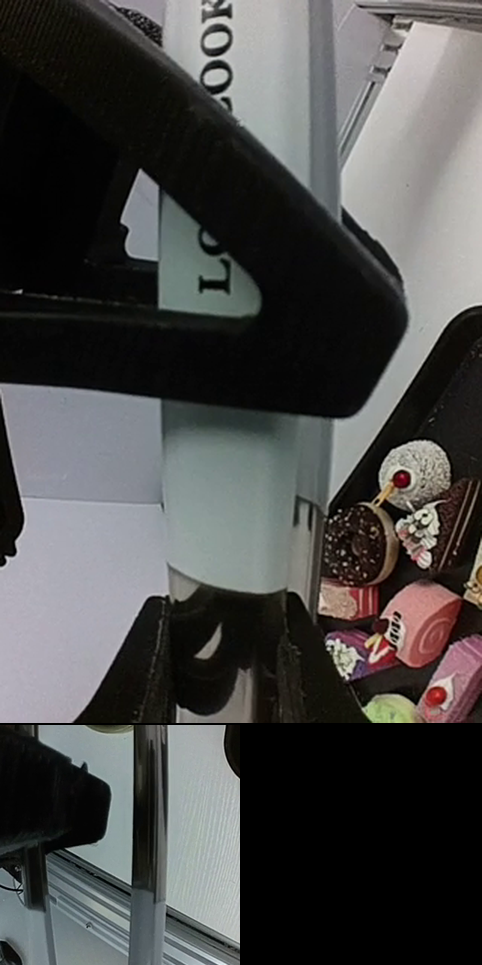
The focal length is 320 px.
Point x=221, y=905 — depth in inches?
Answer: 14.3 inches.
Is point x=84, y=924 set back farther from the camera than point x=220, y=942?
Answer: Yes.
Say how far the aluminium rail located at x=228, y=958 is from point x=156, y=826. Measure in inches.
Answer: 14.5 inches.
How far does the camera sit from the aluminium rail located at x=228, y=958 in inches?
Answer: 14.7 inches.
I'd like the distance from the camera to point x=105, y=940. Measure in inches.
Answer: 20.0 inches.
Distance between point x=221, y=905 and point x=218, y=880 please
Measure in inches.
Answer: 1.3 inches.
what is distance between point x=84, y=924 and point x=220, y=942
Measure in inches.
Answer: 9.7 inches.
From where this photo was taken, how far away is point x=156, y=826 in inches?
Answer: 2.5 inches.
